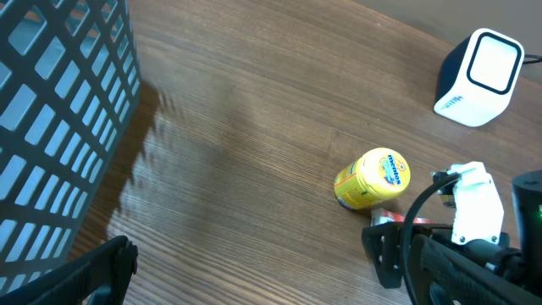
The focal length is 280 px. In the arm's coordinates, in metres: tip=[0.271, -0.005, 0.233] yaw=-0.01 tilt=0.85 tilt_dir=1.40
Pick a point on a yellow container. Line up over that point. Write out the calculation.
Yellow container: pixel (371, 182)
Where the gripper would land: (232, 259)
Error right in the image: about 0.135 m
Error up in the image: about 0.075 m
Image right, in the arm's axes = (cos(yaw), sin(yaw)) = (cos(-0.01), sin(-0.01)) = (1.000, -0.010)
Image up, in the arm's axes = (-sin(yaw), cos(yaw)) = (0.010, 1.000)
Move = error right * image right + error up * image up = 0.135 * (1.000, -0.010) + 0.075 * (0.010, 1.000) = (0.136, 0.074) m
Goal = tip + move = (0.271, -0.005) + (0.136, 0.074) = (0.407, 0.069) m
Distance to move = sqrt(0.136^2 + 0.074^2) = 0.155 m
Lined up to begin with (within 0.02 m)? 0.155 >= 0.02, so no
